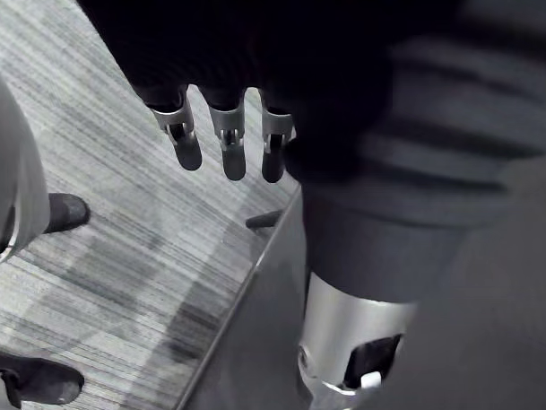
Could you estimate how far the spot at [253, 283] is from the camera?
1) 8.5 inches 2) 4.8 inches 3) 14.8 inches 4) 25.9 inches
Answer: 3)
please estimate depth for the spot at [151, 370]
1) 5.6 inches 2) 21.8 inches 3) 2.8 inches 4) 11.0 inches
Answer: 2)
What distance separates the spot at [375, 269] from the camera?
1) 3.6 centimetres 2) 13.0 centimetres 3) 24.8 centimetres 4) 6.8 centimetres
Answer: 4)
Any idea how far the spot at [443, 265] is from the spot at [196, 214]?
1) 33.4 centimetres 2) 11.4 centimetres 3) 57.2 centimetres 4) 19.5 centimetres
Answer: 3)
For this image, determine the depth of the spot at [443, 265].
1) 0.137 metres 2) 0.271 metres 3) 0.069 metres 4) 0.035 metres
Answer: 3)
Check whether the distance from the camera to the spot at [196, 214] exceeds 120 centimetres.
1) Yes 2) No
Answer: 2)
